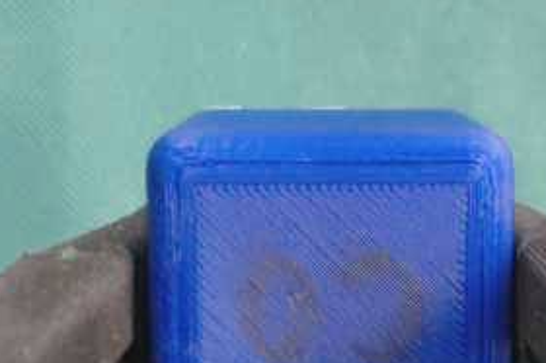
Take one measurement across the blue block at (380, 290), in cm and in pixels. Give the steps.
Actual size ≈ 4.0 cm
Endpoints: (149, 290), (511, 290)
Size in pixels = 511 − 149 = 362 px
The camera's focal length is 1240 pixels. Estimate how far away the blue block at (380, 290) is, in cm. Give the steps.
Depth = focal length × actual size / size in pixels = 1240 × 4.0 / 362 = 13.7 cm
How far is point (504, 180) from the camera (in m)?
0.14
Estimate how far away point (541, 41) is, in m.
0.26
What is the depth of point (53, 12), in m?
0.26
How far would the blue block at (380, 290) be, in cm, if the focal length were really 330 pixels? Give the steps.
Depth = focal length × actual size / size in pixels = 330 × 4.0 / 362 = 3.6 cm
